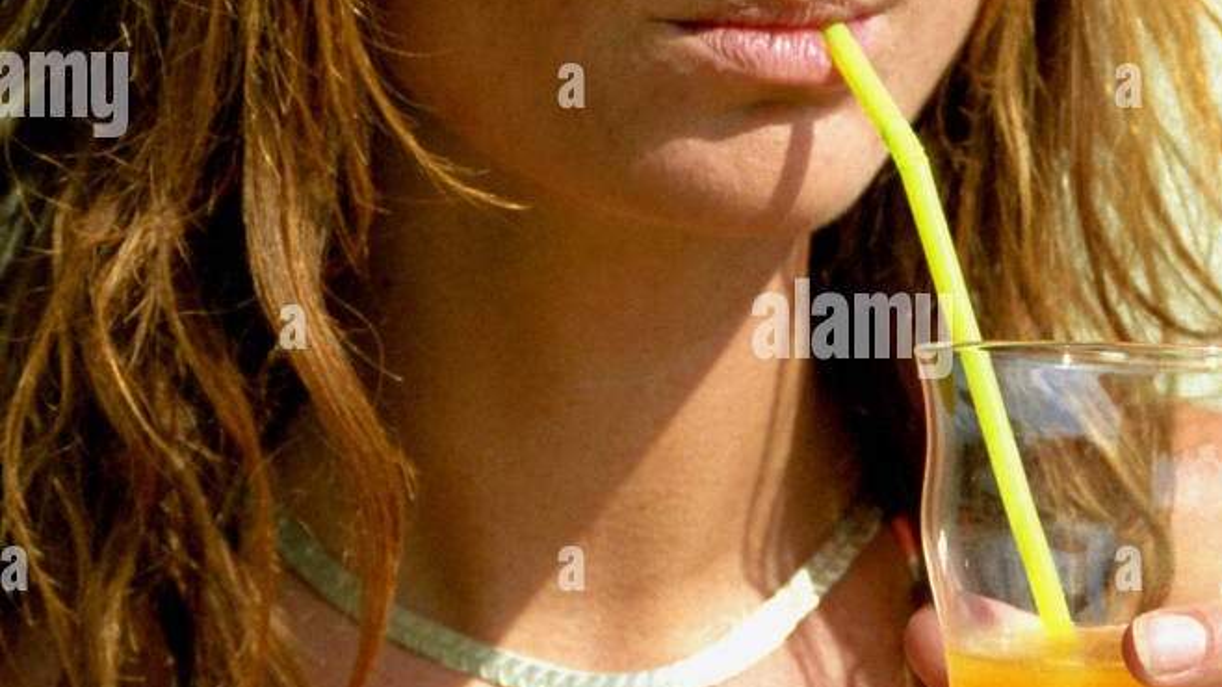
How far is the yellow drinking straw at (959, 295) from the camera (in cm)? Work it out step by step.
Opposite edges: (847, 27), (1070, 628)
Real span ~ 10.7 cm
Span in pixels = sqrt((1070 - 847)**2 + (628 - 27)**2) = 641 px
Focal length ~ 7610 px
Distance = focal length * real span / span in pixels = 7610 * 10.7 / 641 = 127.0 cm
